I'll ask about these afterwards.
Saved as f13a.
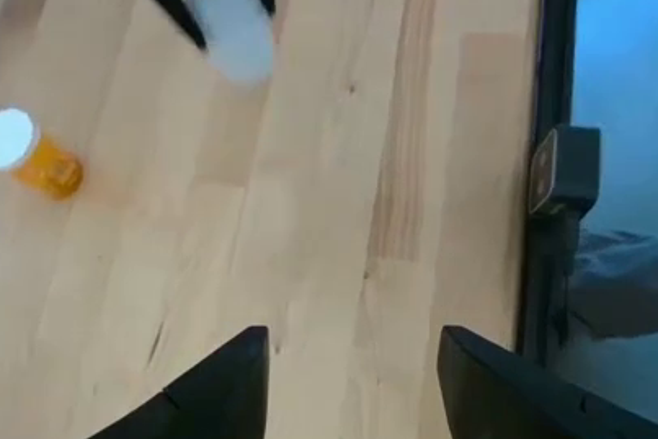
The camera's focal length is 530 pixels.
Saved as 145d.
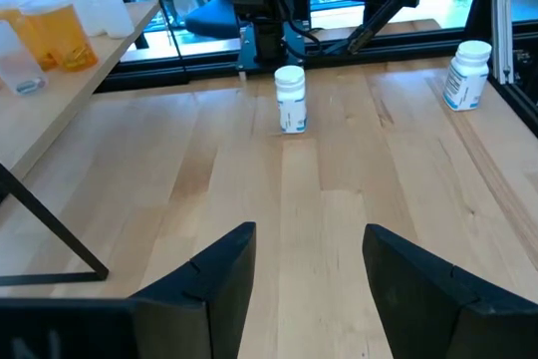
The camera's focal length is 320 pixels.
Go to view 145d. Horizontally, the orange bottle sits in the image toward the left.
